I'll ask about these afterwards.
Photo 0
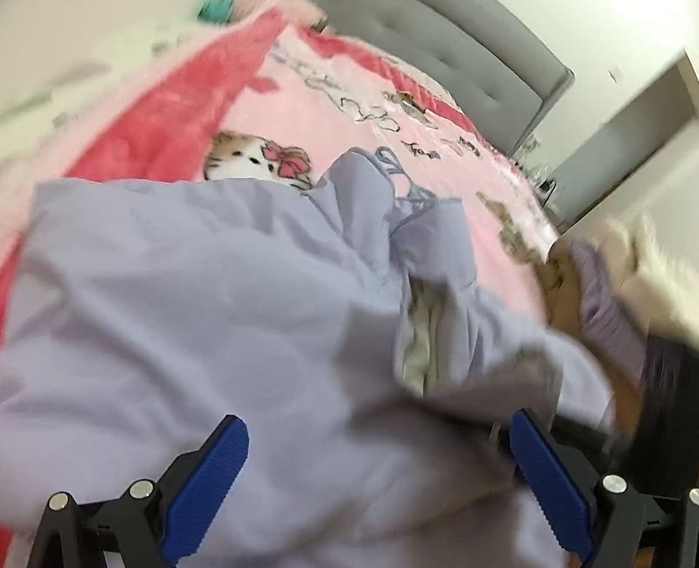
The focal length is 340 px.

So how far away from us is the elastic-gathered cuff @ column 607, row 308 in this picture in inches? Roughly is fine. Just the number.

16

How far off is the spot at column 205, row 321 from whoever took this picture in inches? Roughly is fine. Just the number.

6

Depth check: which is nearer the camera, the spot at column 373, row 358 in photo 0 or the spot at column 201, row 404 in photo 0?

spot at column 201, row 404 in photo 0

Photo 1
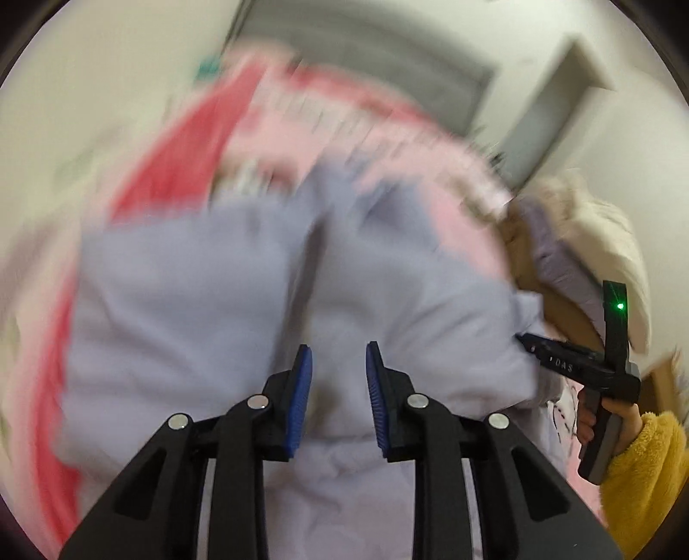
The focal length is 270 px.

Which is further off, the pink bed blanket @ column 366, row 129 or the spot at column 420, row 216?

pink bed blanket @ column 366, row 129

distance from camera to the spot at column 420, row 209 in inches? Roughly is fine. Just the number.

12

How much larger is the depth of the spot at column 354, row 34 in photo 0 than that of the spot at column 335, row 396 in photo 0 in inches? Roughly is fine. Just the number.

38

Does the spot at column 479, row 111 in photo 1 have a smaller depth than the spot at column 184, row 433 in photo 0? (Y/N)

N.

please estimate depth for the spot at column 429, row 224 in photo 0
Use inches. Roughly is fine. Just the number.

13

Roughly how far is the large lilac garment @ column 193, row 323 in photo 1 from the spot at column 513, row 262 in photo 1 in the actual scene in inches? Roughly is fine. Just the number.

21

